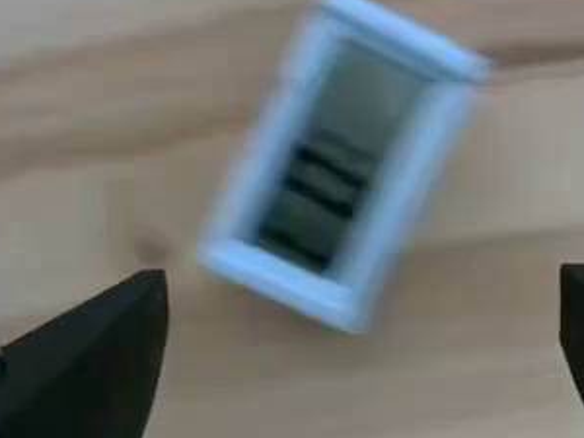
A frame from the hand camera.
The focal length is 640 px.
Prompt: How wide does the small clock measure? A rough figure will do.
Response: Side to side, the width of the small clock is about 4 cm.

Prompt: Whats the length of the small clock
A rough figure will do.
Response: Physically, the small clock is about 7 cm in length.

